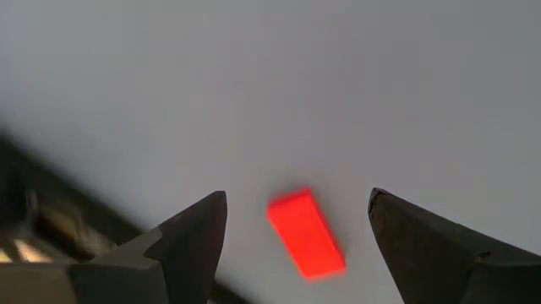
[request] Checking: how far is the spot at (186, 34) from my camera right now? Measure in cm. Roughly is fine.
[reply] Maybe 15 centimeters.
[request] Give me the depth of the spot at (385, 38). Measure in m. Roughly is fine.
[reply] Close to 0.14 meters.
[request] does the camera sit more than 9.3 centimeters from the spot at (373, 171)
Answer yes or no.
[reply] Yes
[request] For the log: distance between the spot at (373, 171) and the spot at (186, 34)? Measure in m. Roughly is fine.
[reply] About 0.13 meters.
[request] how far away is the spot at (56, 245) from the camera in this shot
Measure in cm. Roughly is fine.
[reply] The spot at (56, 245) sits about 19 centimeters away.
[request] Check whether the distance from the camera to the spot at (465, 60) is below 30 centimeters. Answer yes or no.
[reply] Yes
